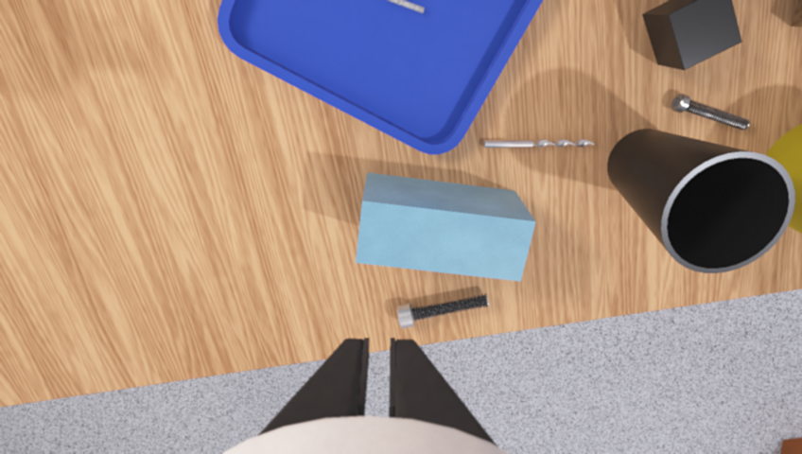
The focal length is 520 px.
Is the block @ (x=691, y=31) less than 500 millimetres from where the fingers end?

Yes.

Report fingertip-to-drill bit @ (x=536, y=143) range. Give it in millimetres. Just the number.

241

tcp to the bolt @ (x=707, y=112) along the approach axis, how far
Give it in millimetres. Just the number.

212

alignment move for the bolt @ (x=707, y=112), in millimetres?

218 right, 36 up

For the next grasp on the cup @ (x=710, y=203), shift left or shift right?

right

